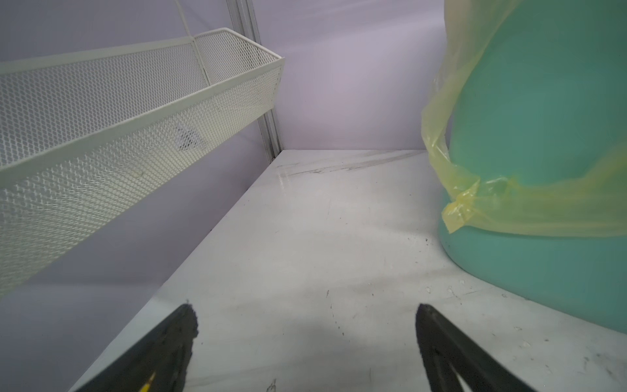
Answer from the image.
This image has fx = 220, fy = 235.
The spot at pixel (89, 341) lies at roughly 0.246 m from the camera.
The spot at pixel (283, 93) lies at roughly 0.500 m from the camera.
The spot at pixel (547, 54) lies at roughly 0.113 m from the camera.
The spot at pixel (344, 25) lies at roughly 0.398 m from the camera.
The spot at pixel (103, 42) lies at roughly 0.242 m from the camera.
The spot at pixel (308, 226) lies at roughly 0.311 m from the camera.
